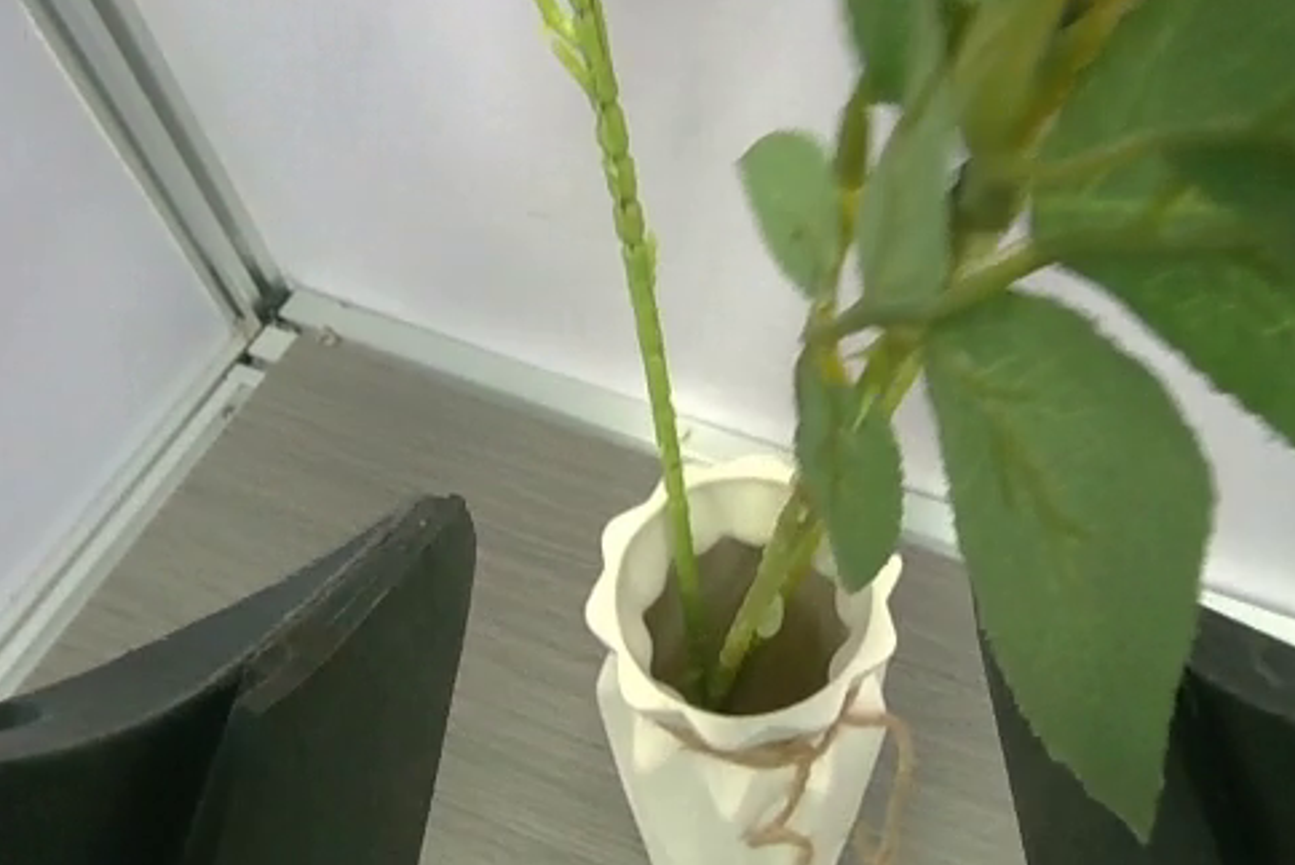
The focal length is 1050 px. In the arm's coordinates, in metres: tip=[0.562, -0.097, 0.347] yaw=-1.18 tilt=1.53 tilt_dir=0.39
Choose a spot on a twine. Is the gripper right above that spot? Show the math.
Twine: pixel (782, 748)
Where the gripper would land: (722, 784)
Offset right in the image ~ 0.014 m
Offset up in the image ~ 0.005 m
Image right, in the arm's axes = (cos(yaw), sin(yaw)) = (cos(-1.18), sin(-1.18)) = (0.381, -0.925)
Image up, in the arm's axes = (-sin(yaw), cos(yaw)) = (0.925, 0.381)
Move = offset right * image right + offset up * image up = 0.014 * (0.381, -0.925) + 0.005 * (0.925, 0.381) = (0.010, -0.011) m
Target = tip + move = (0.562, -0.097) + (0.010, -0.011) = (0.572, -0.108) m
Length of the move = sqrt(0.010**2 + (-0.011)**2) = 0.015 m
Lined up (within 0.02 m)? 0.015 < 0.02, so yes
